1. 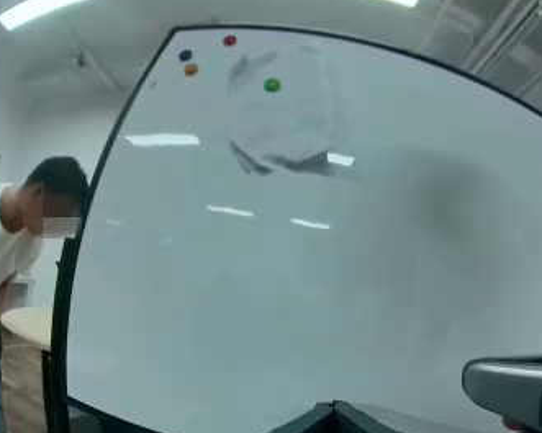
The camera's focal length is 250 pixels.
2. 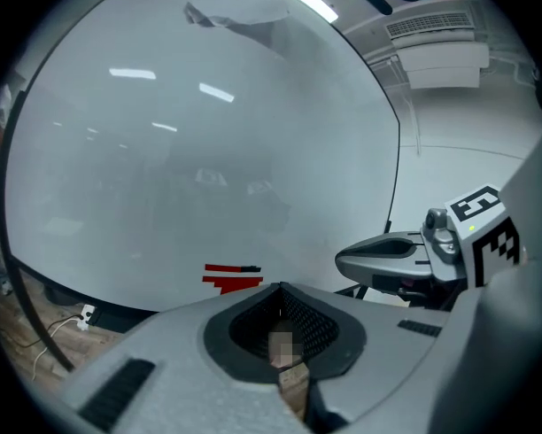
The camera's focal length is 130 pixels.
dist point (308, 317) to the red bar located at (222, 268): 7 inches
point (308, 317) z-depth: 3 inches
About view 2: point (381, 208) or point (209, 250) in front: point (209, 250)
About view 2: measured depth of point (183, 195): 6 inches
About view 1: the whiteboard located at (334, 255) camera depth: 15 inches
